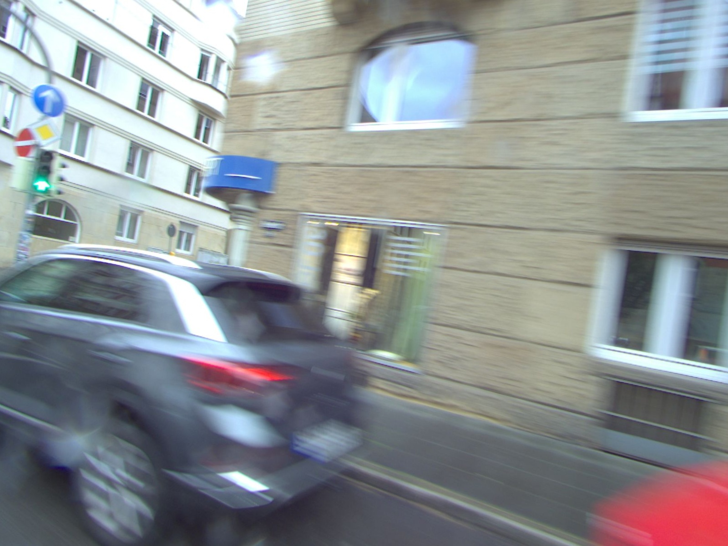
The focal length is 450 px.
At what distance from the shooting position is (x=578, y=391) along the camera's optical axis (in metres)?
5.43

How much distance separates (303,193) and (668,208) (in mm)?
5080

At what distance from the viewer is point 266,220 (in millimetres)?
7957

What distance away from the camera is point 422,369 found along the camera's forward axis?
633 cm

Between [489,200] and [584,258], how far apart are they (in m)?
1.37

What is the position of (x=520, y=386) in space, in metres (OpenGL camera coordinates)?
(1.96, -1.38, -5.71)

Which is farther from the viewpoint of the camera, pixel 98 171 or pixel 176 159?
pixel 176 159

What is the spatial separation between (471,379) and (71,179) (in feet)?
69.8

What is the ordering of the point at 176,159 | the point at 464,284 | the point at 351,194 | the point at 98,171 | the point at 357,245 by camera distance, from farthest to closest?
the point at 176,159
the point at 98,171
the point at 357,245
the point at 351,194
the point at 464,284

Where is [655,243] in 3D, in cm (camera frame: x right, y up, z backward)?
(339, 33, -538)

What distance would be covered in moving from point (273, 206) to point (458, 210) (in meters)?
3.31

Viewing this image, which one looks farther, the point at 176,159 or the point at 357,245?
the point at 176,159

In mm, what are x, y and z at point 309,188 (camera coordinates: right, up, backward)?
(-928, 1373, -7593)

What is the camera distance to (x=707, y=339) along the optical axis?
577 cm

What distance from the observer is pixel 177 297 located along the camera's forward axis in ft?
8.02

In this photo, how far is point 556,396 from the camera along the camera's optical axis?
18.2 ft

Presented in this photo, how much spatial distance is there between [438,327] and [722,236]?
327 centimetres

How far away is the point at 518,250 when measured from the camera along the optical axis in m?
5.90

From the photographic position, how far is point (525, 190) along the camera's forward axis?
19.7 ft

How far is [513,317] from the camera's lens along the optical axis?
5847 mm

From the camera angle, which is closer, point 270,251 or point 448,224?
point 448,224

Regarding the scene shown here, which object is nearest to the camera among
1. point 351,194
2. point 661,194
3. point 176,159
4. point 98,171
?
point 661,194

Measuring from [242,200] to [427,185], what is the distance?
3458mm
